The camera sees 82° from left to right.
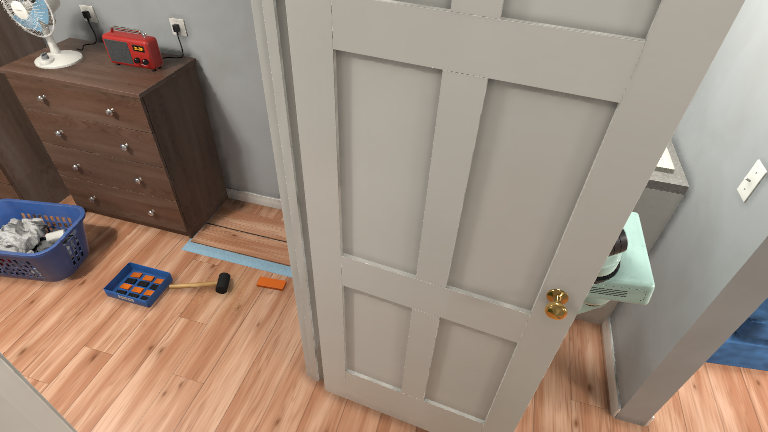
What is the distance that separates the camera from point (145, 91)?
80.91 inches

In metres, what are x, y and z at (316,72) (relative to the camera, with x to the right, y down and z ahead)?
(-0.150, -0.319, 0.988)

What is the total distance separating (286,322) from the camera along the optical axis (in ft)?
7.388

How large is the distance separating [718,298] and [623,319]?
0.725 m

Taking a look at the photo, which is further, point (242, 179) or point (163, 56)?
point (242, 179)

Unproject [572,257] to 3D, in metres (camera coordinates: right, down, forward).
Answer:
(0.444, 0.098, 1.047)

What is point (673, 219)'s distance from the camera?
179.0 centimetres

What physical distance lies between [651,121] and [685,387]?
1841mm

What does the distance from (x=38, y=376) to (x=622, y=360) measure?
2.612m

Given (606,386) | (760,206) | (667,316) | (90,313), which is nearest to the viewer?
(760,206)

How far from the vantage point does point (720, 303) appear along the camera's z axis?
140.0cm

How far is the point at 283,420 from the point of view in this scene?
1.884 meters

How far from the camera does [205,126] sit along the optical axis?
8.424 feet

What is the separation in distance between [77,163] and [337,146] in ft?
6.919

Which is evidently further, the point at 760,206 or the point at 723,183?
the point at 723,183

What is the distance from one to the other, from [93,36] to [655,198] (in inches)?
114.79

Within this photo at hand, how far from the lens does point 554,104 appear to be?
0.857 m

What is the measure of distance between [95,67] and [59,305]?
1220 millimetres

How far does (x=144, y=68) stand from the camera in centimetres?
222.4

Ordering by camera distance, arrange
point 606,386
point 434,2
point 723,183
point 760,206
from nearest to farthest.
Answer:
point 434,2, point 760,206, point 723,183, point 606,386

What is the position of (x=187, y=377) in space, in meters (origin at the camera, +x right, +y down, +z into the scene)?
(-0.889, 0.731, 2.012)

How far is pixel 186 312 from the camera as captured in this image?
2275 millimetres
